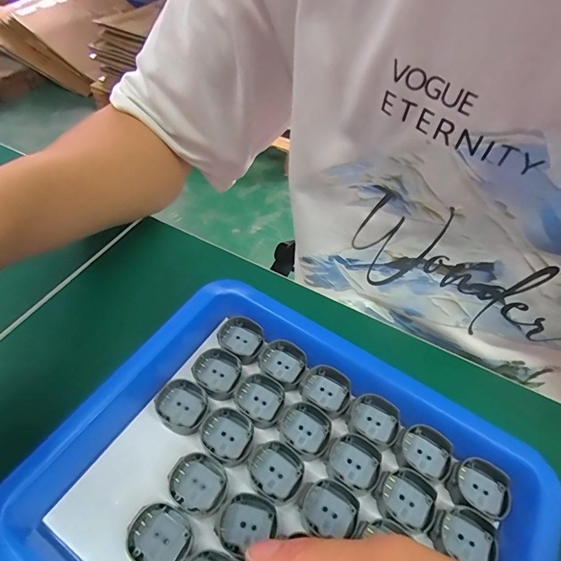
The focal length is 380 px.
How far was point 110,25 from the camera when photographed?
1527 mm

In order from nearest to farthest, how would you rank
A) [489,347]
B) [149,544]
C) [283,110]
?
[149,544]
[489,347]
[283,110]

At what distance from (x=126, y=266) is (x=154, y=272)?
2.2 centimetres

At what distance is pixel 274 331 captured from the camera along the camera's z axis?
0.236m

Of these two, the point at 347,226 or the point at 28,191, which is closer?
the point at 28,191

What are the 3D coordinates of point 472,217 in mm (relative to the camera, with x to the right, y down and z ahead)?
(111, -36, 219)

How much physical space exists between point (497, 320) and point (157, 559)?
0.230 m

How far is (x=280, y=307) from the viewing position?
0.243 metres

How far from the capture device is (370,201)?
0.255 metres

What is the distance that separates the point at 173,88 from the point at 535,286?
0.885ft

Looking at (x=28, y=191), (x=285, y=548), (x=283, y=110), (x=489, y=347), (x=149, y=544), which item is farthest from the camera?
(x=283, y=110)

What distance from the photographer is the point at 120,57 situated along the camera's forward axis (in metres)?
1.775

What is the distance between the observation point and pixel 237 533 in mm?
175

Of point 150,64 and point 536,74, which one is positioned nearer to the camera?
point 536,74

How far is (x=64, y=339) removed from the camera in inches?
9.92

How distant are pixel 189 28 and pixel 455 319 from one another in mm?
262

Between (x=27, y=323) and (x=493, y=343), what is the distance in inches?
12.12

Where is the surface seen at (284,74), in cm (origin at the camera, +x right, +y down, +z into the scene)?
(0.3, -14.6, 26.9)

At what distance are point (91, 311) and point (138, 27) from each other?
183.6cm

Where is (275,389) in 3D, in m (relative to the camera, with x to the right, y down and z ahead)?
(-0.003, 0.063, 0.220)

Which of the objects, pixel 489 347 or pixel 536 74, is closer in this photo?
pixel 536 74

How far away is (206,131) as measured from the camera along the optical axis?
287 millimetres

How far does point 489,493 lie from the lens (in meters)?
0.190
